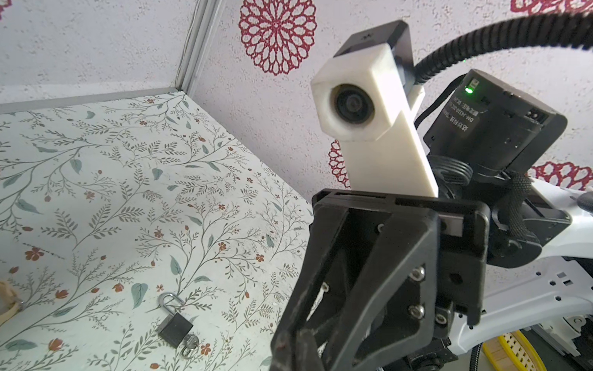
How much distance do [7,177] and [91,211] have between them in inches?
4.21

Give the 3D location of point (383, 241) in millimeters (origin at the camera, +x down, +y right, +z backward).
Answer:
(25, 41, -121)

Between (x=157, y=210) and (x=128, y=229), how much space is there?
57 mm

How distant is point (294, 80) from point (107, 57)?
0.413 meters

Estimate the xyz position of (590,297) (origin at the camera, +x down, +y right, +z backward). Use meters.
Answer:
(0.130, 0.363, -0.314)

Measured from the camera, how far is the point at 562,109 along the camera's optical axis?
502 mm

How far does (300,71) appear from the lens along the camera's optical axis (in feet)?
2.188

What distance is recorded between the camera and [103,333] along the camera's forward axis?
0.985ft

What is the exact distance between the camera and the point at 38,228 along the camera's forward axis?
337mm

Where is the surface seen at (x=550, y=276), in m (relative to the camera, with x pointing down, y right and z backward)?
(0.117, 0.346, -0.347)

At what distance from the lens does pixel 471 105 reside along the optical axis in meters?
0.171

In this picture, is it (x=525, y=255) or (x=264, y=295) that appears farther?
(x=264, y=295)

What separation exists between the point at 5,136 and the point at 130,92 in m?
0.287

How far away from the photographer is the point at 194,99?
809 mm

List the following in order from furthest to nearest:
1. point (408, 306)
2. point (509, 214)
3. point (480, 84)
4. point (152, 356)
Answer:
point (152, 356) → point (509, 214) → point (480, 84) → point (408, 306)

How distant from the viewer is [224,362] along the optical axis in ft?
1.139

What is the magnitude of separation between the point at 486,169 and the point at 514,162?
2.0cm

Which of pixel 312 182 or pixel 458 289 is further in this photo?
pixel 312 182

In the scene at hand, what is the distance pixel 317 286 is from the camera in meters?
0.123

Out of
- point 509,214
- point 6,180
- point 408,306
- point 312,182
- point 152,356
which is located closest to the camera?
point 408,306

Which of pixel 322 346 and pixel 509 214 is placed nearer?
pixel 322 346

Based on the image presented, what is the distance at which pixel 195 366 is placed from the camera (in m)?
0.326

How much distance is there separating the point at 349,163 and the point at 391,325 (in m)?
0.085
